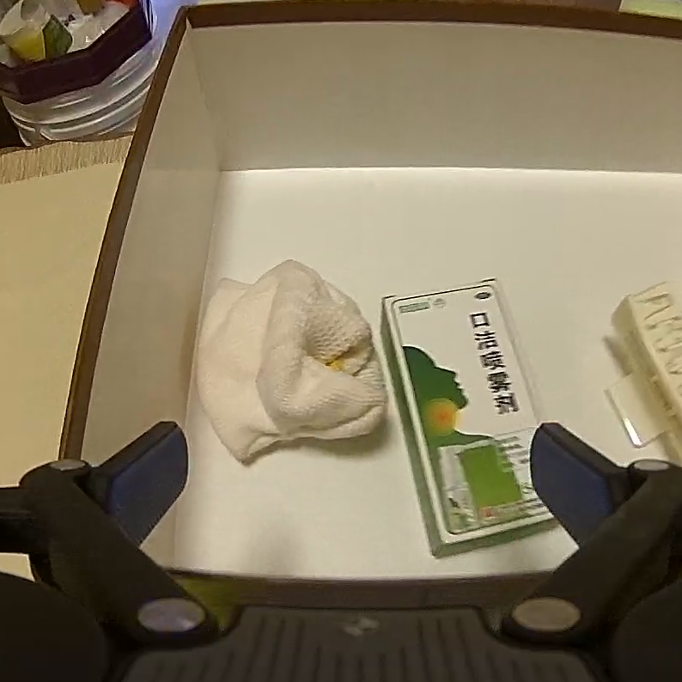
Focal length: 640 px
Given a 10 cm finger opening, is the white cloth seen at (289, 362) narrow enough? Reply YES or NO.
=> YES
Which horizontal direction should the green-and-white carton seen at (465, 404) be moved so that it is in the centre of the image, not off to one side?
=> Left
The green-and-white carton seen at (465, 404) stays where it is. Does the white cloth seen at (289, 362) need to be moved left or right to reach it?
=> Right
